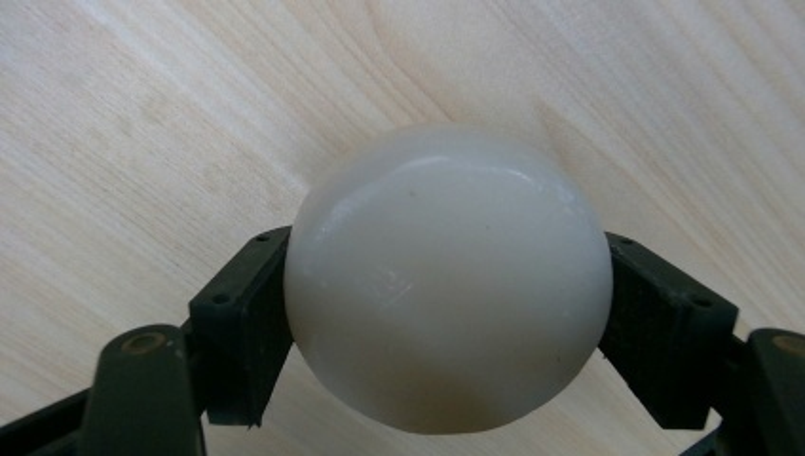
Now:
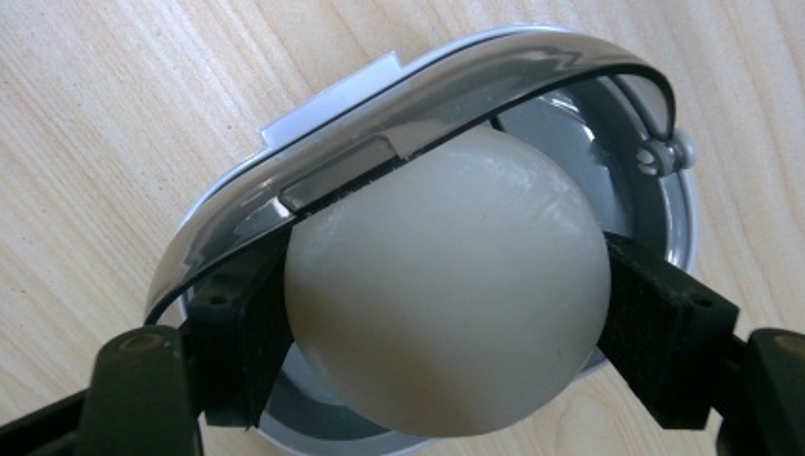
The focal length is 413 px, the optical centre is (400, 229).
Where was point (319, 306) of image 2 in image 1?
moved
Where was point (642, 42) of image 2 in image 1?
out of view
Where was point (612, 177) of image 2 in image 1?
out of view
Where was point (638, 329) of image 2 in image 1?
on the gripper
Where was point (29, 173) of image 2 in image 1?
out of view
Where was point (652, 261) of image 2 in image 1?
on the gripper
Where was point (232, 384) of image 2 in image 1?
on the gripper
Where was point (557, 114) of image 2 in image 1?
out of view
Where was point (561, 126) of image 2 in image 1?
out of view
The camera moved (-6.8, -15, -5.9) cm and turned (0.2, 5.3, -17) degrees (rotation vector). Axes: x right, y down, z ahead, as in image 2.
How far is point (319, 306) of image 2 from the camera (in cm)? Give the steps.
Match in image 1: it moved, so can't triangulate
Depth by eye ≈ 7.9 cm
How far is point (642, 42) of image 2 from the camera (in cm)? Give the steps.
Match in image 1: out of view, so can't triangulate
Depth by eye ≈ 12.8 cm
